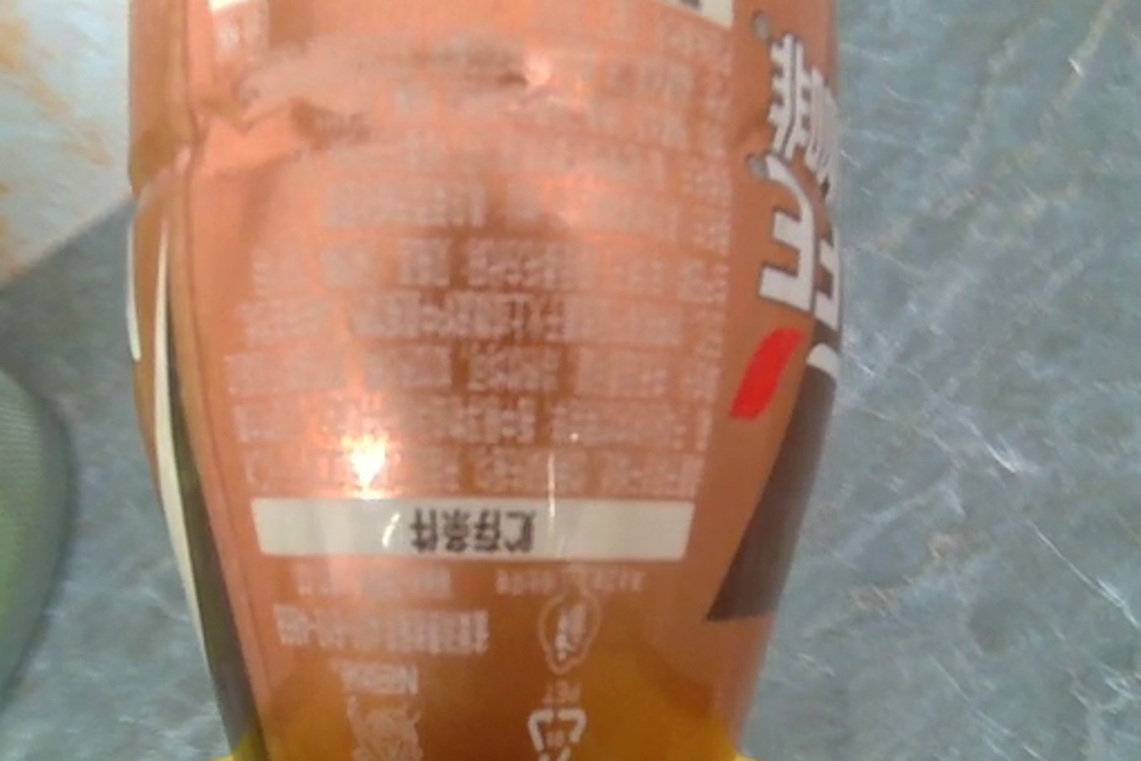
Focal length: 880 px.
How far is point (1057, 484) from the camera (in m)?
0.214
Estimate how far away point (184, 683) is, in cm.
27.6
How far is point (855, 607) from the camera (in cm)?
21.7
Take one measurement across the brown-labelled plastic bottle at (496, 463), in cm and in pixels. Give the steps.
Actual span ≈ 4.8 cm
Edge pixels: (153, 463), (815, 463)
Apparent span = 815 - 153 = 662 px
